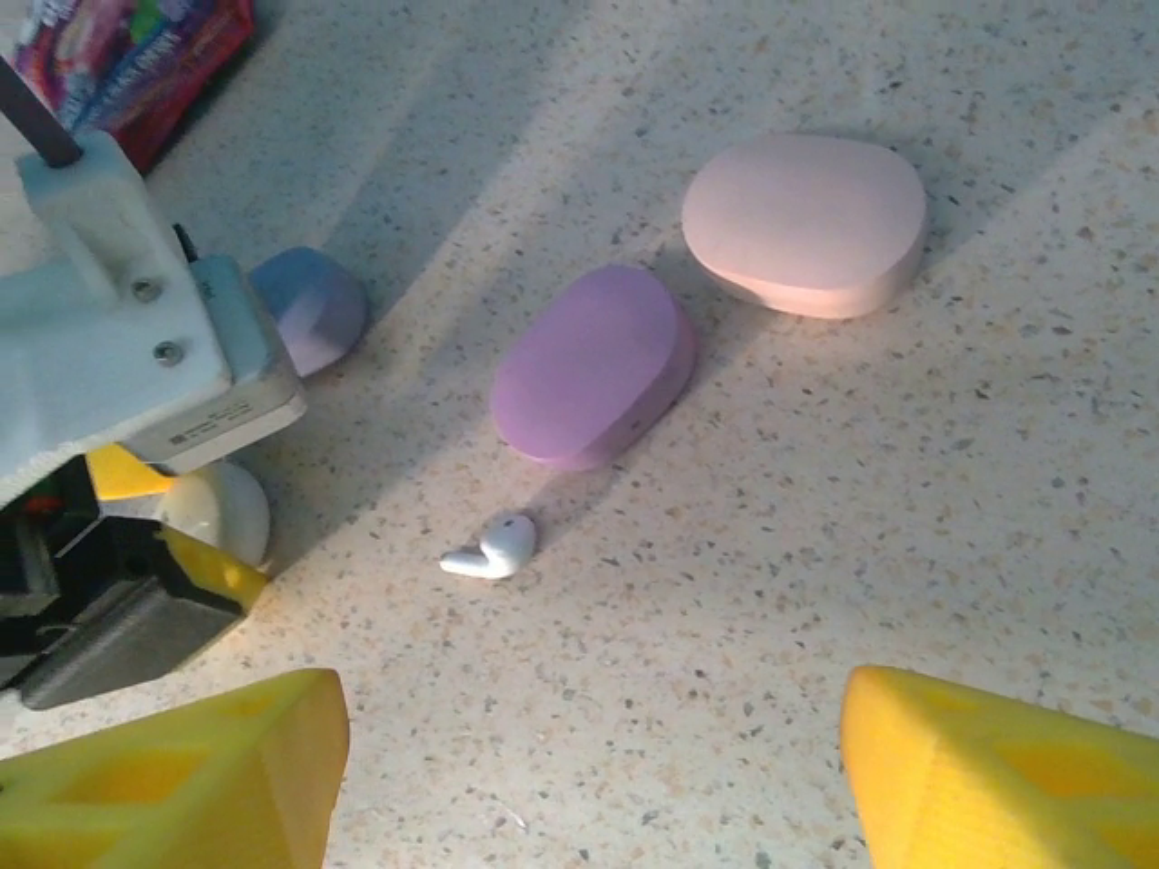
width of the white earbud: 1.5 centimetres
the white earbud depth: 20.4 centimetres
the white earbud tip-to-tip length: 2.7 centimetres
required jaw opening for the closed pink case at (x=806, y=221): 6.0 centimetres
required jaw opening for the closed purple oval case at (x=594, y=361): 5.7 centimetres
